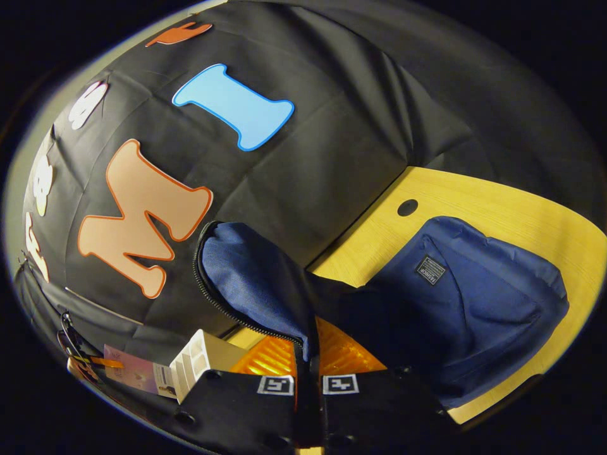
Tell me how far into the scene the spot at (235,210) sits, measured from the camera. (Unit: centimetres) From the lens, the spot at (235,210) is about 42.8 centimetres away.
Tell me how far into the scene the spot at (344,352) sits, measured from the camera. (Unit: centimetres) From the lens, the spot at (344,352) is about 8.7 centimetres away.
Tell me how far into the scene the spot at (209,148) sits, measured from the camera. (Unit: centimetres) From the lens, the spot at (209,148) is about 37.6 centimetres away.
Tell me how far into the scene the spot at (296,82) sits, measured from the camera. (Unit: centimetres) From the lens, the spot at (296,82) is about 36.7 centimetres away.
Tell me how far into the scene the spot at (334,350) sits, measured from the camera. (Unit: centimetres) From the lens, the spot at (334,350) is about 9.1 centimetres away.
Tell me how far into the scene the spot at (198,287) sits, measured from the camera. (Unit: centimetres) From the lens, the spot at (198,287) is about 46.3 centimetres away.
